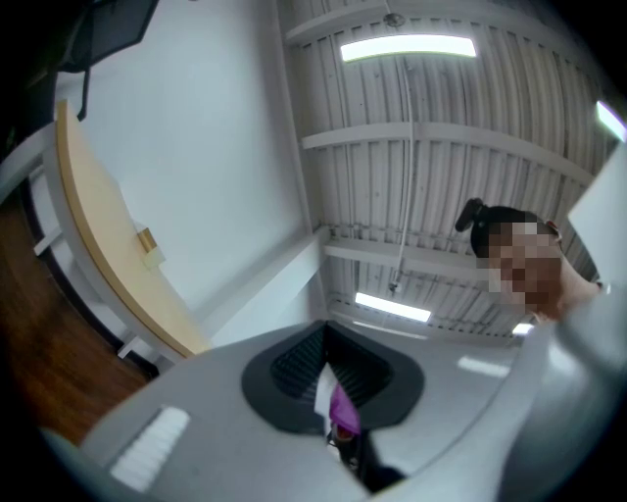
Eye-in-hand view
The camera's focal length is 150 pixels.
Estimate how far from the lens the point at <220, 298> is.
124.3 centimetres
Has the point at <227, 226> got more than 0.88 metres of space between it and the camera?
Yep
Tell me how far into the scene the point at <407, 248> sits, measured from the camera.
191.4 centimetres
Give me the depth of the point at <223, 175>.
109.6 centimetres
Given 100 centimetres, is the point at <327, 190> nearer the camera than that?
Nope
